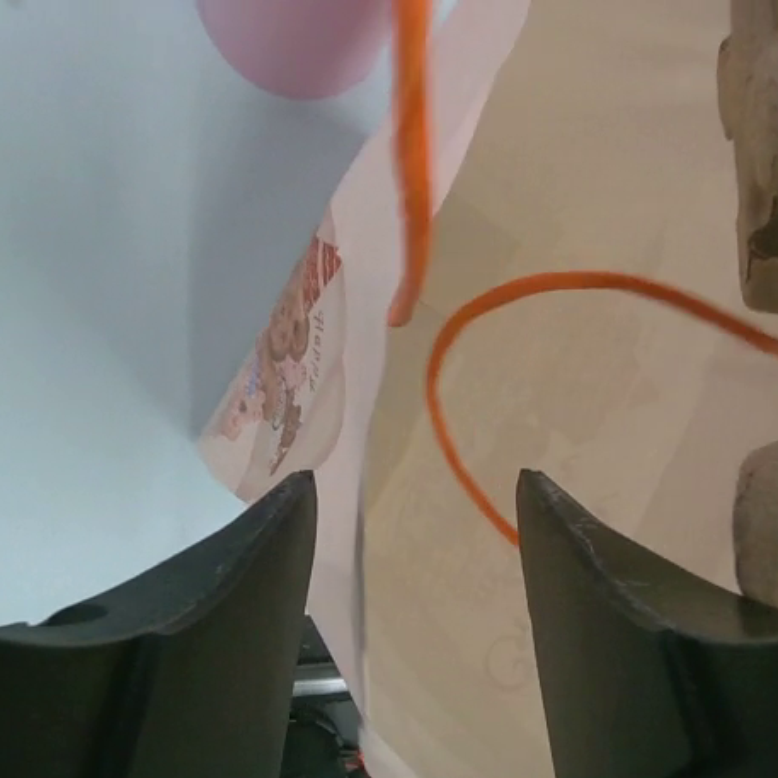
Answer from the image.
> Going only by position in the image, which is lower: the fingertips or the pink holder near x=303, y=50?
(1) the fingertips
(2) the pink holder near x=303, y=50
(1)
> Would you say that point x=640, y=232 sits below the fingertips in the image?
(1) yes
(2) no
(2)
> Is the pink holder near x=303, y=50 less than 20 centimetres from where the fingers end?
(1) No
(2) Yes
(1)
